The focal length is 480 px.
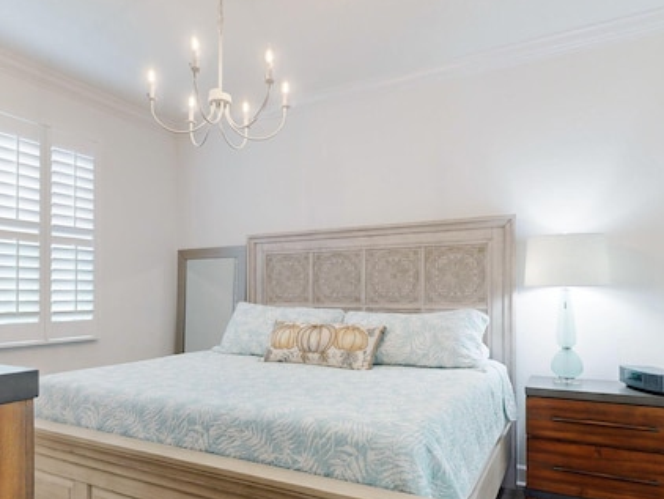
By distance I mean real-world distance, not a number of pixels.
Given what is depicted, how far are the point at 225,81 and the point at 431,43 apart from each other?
60.1 inches

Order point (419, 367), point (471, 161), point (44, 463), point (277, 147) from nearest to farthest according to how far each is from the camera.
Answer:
point (44, 463), point (419, 367), point (471, 161), point (277, 147)

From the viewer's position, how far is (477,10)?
2.91 metres

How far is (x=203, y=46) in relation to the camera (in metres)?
3.21

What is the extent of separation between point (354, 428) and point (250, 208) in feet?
9.94

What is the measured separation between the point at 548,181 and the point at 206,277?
291cm

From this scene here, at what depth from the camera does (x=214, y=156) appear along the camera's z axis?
4513 mm

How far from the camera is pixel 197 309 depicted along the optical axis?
4.43 meters

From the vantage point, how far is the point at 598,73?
10.4 feet

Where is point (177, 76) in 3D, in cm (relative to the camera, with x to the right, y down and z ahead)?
(-116, -127, 367)

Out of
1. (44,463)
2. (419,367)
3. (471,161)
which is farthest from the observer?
(471,161)

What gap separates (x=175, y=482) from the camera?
1660 millimetres

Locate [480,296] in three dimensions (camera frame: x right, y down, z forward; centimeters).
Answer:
(99, 33, 325)

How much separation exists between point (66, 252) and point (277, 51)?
2117mm

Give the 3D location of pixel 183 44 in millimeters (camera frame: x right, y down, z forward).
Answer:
(-967, -1307, 3215)

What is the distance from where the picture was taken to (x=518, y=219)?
327 centimetres

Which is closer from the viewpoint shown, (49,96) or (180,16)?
(180,16)

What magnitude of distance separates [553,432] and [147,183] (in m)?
3.72

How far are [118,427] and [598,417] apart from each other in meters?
2.33

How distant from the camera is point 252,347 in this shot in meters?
3.18

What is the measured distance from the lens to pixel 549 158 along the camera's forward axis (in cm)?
322

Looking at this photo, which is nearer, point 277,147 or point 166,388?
point 166,388
